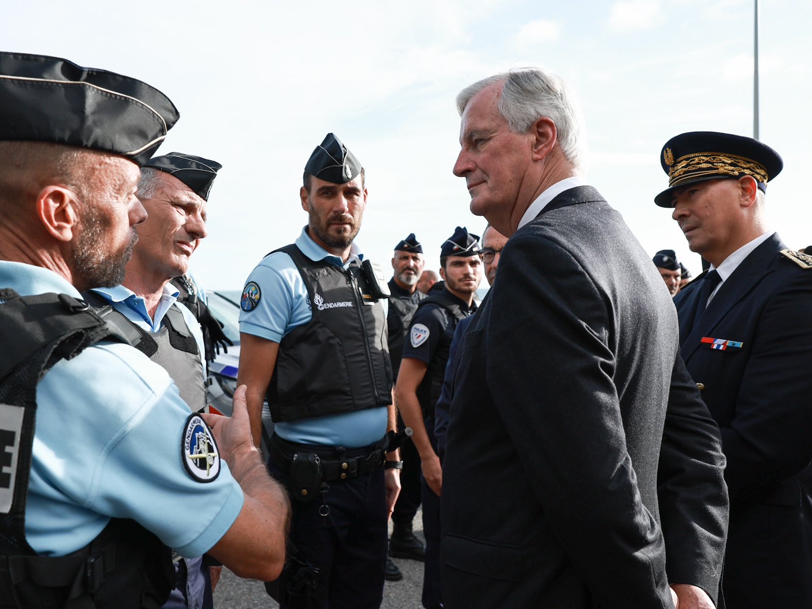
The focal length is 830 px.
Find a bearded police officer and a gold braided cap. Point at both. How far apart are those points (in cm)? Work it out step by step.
Bearded police officer: pixel (426, 395), depth ≈ 303.2 cm
Gold braided cap: pixel (712, 167), depth ≈ 200.3 cm
Difference across the image ≈ 83.7 cm
Depth difference = 303.2 - 200.3 = 102.9 cm
Straight-line distance = sqrt(difference across the image^2 + depth difference^2) = sqrt(83.7^2 + 102.9^2) = 132.6 cm
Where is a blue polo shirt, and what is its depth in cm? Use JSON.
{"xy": [109, 441], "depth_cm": 113.9}
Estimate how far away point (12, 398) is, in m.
1.117
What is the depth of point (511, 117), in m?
1.449
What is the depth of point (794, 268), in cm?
181.9
